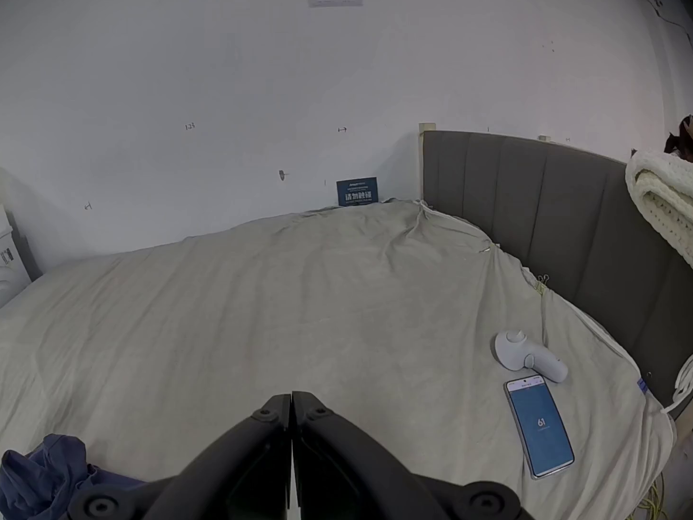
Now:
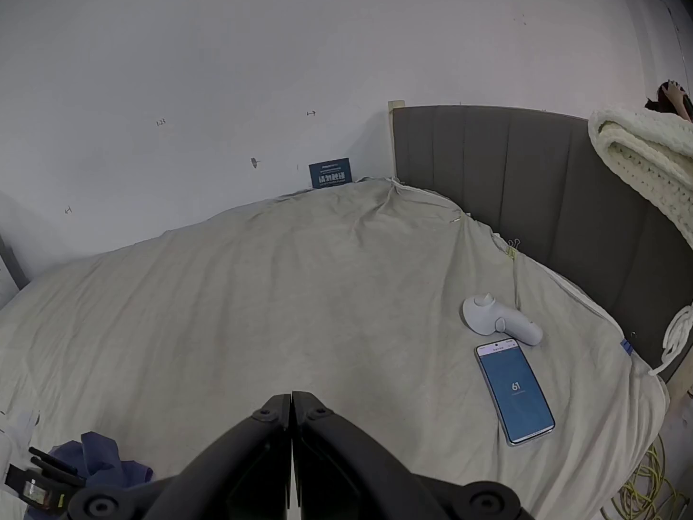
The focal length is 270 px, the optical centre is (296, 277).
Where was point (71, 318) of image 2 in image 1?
[85, 318]
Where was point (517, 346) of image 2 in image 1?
[544, 383]
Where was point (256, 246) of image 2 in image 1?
[283, 262]
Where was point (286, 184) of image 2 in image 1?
[313, 200]
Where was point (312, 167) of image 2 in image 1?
[339, 184]
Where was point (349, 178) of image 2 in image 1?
[375, 198]
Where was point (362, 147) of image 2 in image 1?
[390, 167]
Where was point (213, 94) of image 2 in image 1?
[245, 102]
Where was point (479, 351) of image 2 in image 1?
[508, 387]
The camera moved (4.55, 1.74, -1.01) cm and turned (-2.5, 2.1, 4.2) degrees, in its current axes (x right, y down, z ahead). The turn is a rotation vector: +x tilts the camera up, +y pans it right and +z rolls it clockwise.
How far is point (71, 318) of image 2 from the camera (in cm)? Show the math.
Match in image 1: (85, 318)
Lens distortion: too large to triangulate
Depth by eye: about 60.8 cm
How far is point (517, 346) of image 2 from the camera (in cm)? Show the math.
Match in image 1: (544, 383)
Lens distortion: too large to triangulate
Depth by eye: about 29.5 cm
